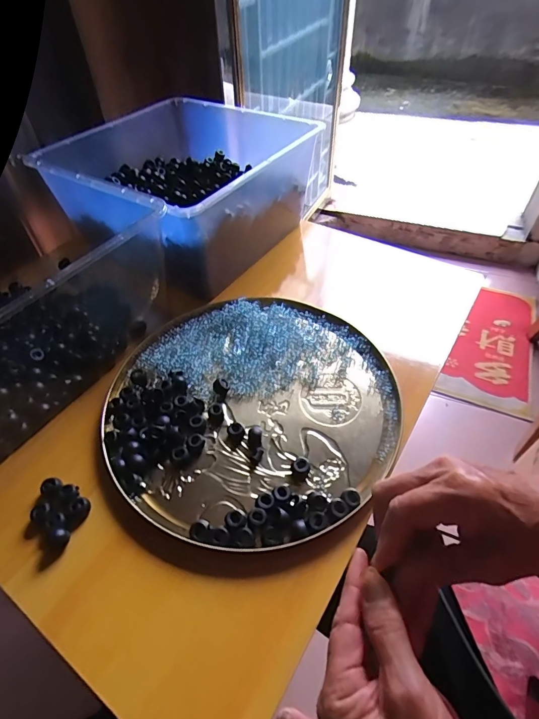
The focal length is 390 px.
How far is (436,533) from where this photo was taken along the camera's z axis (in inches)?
9.38

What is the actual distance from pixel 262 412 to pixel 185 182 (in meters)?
0.437

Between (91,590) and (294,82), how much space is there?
1.141 m

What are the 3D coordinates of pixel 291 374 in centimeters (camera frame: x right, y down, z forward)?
(2.4, 1.7, 42.5)

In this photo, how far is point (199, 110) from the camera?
2.148 feet

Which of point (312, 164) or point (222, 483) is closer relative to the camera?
point (222, 483)

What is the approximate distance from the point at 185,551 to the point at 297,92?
1140mm

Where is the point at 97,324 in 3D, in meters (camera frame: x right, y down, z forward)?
(-0.208, -0.042, 0.469)

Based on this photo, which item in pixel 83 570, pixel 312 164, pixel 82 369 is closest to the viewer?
pixel 83 570

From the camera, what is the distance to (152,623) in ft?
0.931

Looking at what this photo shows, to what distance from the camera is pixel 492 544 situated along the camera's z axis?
0.225m

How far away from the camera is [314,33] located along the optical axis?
986 mm

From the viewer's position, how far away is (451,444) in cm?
104.6

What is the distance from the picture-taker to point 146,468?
35.7 centimetres

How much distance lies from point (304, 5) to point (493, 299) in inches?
37.71

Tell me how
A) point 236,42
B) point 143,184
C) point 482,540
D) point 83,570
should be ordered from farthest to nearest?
point 236,42, point 143,184, point 83,570, point 482,540

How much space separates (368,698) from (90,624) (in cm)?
19.7

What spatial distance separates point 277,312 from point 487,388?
799 millimetres

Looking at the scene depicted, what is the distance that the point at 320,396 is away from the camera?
411 millimetres

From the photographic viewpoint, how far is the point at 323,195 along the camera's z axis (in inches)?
58.69

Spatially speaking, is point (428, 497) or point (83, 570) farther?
point (83, 570)

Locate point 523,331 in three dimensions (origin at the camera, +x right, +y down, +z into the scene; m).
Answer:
(0.755, -0.085, 1.153)

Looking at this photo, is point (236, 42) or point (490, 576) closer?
point (490, 576)
